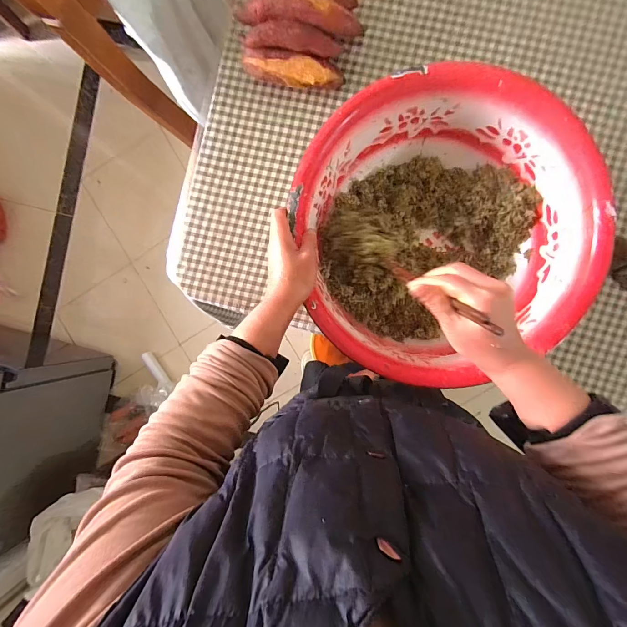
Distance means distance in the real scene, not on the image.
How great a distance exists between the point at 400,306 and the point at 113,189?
5.245 feet

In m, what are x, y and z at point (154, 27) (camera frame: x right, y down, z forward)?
(-0.281, -0.504, 0.626)

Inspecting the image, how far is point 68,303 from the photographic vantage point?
58.19 inches

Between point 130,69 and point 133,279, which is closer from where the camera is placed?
point 130,69

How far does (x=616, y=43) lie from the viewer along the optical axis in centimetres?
52.4

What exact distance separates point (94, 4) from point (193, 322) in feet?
3.44

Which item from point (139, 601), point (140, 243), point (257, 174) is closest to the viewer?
point (139, 601)

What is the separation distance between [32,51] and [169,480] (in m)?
2.23

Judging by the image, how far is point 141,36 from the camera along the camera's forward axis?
0.61m

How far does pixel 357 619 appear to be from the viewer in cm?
12.9

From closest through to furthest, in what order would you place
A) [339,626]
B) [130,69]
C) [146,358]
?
[339,626]
[130,69]
[146,358]

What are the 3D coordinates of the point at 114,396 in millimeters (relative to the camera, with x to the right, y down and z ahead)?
(-872, 371, 1436)

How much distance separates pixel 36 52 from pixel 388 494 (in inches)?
92.51

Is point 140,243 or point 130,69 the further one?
point 140,243

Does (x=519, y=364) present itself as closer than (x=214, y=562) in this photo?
No

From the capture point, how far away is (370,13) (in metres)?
0.56

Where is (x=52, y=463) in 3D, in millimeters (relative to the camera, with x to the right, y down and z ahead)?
(-944, 548, 1166)

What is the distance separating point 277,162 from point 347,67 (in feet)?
0.61

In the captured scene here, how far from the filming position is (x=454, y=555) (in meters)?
0.17

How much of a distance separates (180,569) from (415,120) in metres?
0.55

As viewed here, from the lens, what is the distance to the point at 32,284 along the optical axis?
4.869 feet

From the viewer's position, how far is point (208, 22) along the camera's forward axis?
0.74 metres

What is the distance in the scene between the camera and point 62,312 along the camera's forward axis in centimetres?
147.8
